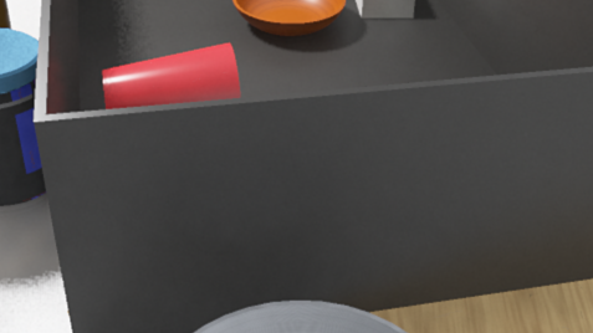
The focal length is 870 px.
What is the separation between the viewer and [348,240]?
53.1cm

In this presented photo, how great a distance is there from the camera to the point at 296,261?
0.53 m

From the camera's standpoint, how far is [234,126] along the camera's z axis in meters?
0.47

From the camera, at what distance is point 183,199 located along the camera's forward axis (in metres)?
0.49

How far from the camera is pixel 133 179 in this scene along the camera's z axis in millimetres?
472
